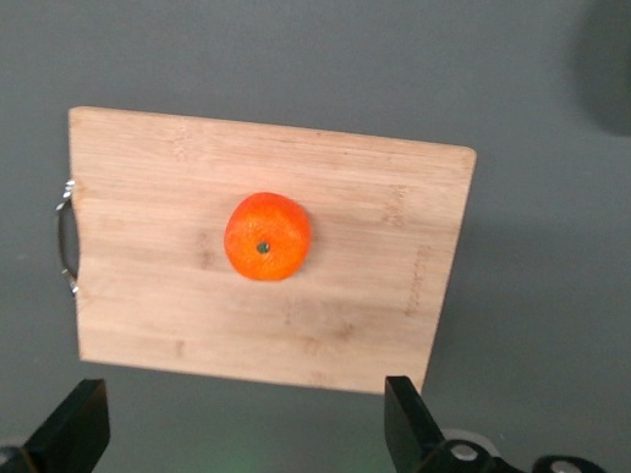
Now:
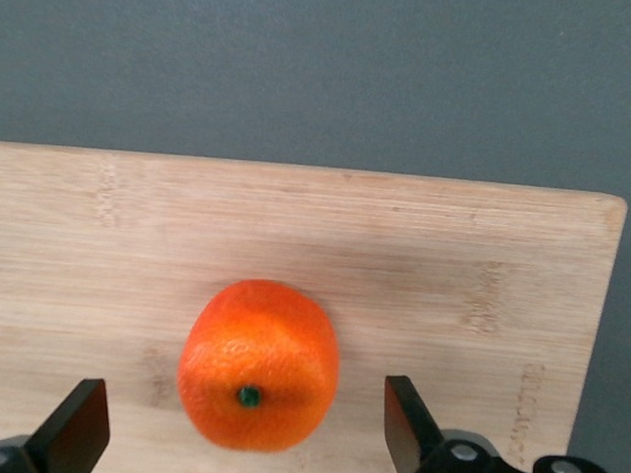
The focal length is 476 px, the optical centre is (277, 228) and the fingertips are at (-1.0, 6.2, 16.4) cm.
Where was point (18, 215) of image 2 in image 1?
[127, 153]
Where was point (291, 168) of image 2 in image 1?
[287, 128]
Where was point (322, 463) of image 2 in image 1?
[301, 305]
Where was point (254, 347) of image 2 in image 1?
[266, 222]
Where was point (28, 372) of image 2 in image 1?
[129, 247]
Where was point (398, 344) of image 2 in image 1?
[346, 232]
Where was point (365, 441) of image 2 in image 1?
[326, 291]
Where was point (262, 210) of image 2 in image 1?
[269, 153]
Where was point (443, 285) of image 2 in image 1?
[372, 198]
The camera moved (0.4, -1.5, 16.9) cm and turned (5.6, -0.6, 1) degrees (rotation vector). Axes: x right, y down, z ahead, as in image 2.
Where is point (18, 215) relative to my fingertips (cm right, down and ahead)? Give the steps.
In image 1: (127, 153)
Lens distortion: small
Without the rotation = (127, 153) rotated by (-5.6, 0.6, -1) degrees = (133, 203)
Shift in x = 133 - 18 = 115 px
Pixels from centre = 133 - 277 = -144 px
Depth = (focal length * move right - pixels from centre * move ahead) / shift = (476 * 0.4 - (-144) * 16.9) / 115 = (190.4 - (-2433.6)) / 115 = 2624 / 115 = 22.8 cm
Right of the camera = (x - centre x) * depth / focal length = (18 - 277) * 22.8 / 476 = -12.4 cm
Down from the camera = (y - centre y) * depth / focal length = (215 - 228) * 22.8 / 476 = -0.6 cm
Offset = (right, down, depth) - fingertips = (-12.4, -0.6, 22.8) - (-1.0, 6.2, 16.4) = (-11.4, -6.8, 6.4) cm
Between the fingers? no
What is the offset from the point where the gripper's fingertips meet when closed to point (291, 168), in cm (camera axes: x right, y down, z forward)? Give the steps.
In image 1: (287, 128)
Lens distortion: small
Without the rotation = (287, 128) rotated by (-5.6, 0.6, -1) degrees = (290, 176)
Shift in y = 176 - 168 = 8 px, too small to triangulate
Depth by eye ~ 21.7 cm
Right of the camera = (x - centre x) * depth / focal length = (291 - 277) * 21.7 / 476 = 0.6 cm
Down from the camera = (y - centre y) * depth / focal length = (168 - 228) * 21.7 / 476 = -2.7 cm
Offset = (right, down, depth) - fingertips = (0.6, -2.7, 21.7) - (-1.0, 6.2, 16.4) = (1.6, -8.9, 5.3) cm
Between the fingers? no
